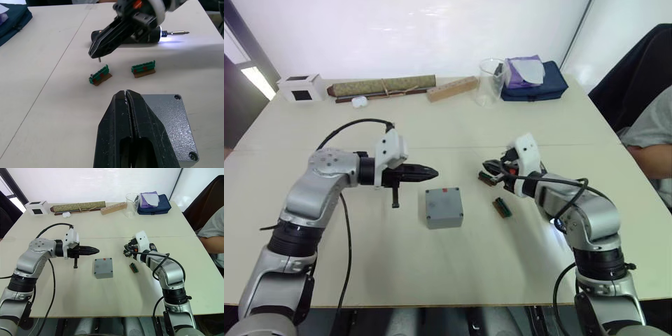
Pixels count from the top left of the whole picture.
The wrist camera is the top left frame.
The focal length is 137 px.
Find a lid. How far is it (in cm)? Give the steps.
Position in the image: (168, 115)
Opposite edges: (160, 94), (197, 161)
Span in the image = sqrt((197 - 160)^2 + (161 - 94)^2) = 77 px
Physical span ≈ 7.5 cm
Depth = focal length * physical span / span in the image = 137 * 7.5 / 77 = 13.3 cm
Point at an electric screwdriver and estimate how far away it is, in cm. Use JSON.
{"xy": [145, 35], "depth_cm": 20.0}
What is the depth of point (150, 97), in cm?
16.7
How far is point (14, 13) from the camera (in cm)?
45.2
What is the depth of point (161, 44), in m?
0.313
